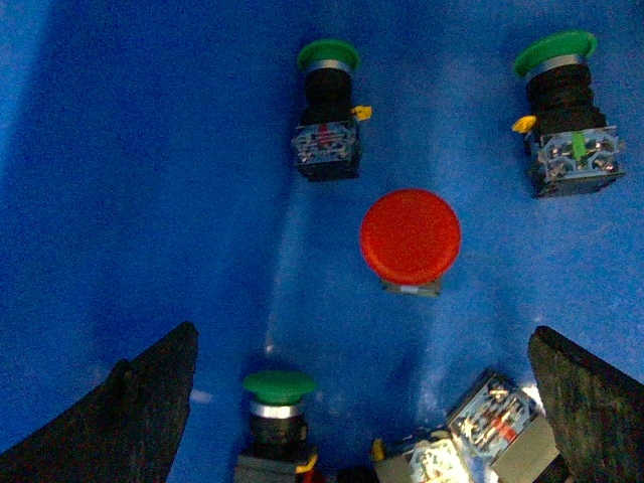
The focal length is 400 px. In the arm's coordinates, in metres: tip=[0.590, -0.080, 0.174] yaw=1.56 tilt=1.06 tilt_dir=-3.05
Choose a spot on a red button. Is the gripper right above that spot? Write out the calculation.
Red button: at (411, 235)
Where the gripper would land: (376, 405)
Offset right in the picture ≈ 0.019 m
Offset up in the picture ≈ 0.048 m
Picture right, in the arm's axes = (cos(yaw), sin(yaw)) = (cos(1.56), sin(1.56)) = (0.011, 1.000)
Picture up, in the arm's axes = (-sin(yaw), cos(yaw)) = (-1.000, 0.011)
Move = offset right × picture right + offset up × picture up = 0.019 × (0.011, 1.000) + 0.048 × (-1.000, 0.011) = (-0.048, 0.020) m
New position = tip + move = (0.590, -0.080) + (-0.048, 0.020) = (0.542, -0.060) m
Length of the move = √((-0.048)² + 0.020²) = 0.052 m
Lined up (within 0.02 m)? 0.052 ≥ 0.02, so no
